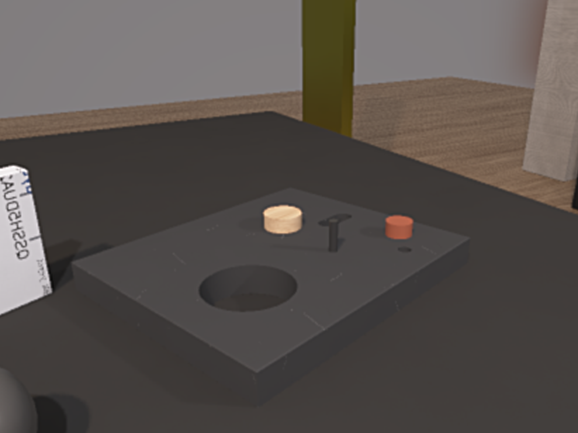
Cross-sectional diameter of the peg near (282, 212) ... 2 centimeters
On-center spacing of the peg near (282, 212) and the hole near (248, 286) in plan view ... 7 centimeters
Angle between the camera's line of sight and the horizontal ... 21 deg
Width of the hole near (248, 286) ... 4 centimeters
